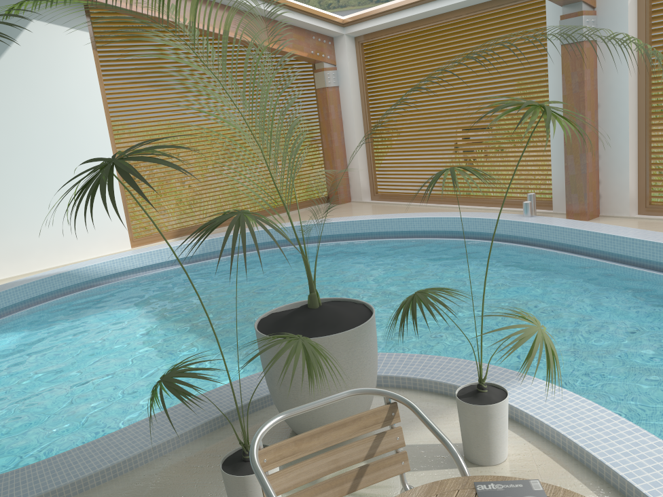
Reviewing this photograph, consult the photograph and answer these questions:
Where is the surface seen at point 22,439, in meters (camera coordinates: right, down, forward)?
(-2.18, 1.35, 4.21)

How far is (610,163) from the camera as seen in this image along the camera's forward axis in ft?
25.0

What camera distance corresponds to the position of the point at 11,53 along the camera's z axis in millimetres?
8146

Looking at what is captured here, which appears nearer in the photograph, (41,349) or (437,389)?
(437,389)

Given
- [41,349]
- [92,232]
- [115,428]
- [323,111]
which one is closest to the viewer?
[115,428]

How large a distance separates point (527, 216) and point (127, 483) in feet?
20.7

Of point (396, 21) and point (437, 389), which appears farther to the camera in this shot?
point (396, 21)

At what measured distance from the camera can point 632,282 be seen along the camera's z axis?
5981 millimetres

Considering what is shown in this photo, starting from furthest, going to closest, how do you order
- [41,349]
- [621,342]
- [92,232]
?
[92,232], [41,349], [621,342]

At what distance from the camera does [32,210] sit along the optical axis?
27.9 feet

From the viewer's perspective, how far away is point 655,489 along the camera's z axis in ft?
8.00

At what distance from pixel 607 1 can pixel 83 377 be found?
7065 mm

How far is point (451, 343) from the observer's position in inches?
197

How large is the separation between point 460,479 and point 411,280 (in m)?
5.38

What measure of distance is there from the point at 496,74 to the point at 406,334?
5.46m

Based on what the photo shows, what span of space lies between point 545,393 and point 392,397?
5.02 feet

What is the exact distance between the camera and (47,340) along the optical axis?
6330 mm

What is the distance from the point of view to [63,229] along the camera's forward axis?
28.8 feet

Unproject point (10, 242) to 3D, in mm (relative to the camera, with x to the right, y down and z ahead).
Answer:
(-4471, -89, 8356)

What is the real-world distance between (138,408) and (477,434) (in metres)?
2.72

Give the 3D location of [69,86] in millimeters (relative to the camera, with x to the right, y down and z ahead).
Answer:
(-3763, -2327, 8645)

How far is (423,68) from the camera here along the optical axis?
10.2 m

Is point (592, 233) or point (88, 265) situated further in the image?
point (88, 265)
